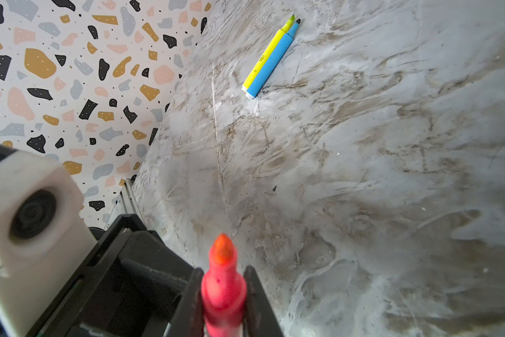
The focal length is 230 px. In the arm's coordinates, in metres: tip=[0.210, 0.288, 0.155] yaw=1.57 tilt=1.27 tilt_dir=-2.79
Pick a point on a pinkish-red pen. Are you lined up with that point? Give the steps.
Pinkish-red pen: pixel (224, 285)
Going straight down, the gripper lands at: (363, 301)
Gap right in the image ≈ 0.023 m (measured parallel to the ground, though from here the point appears left of the landing spot)
Gap up in the image ≈ -0.006 m (measured parallel to the ground, though from here the point appears above the landing spot)
Image right, in the arm's axes = (cos(yaw), sin(yaw)) = (cos(1.57), sin(1.57)) = (0.001, 1.000)
Image up, in the arm's axes = (-sin(yaw), cos(yaw)) = (-1.000, 0.001)
Move = gap right * image right + gap up * image up = 0.023 * (0.001, 1.000) + (-0.006) * (-1.000, 0.001) = (0.006, 0.023) m
New position = tip + move = (0.210, 0.288) + (0.006, 0.023) = (0.216, 0.311) m
Length of the move = sqrt(0.006^2 + 0.023^2) = 0.024 m
Lined up (within 0.02 m)? 0.024 >= 0.02, so no
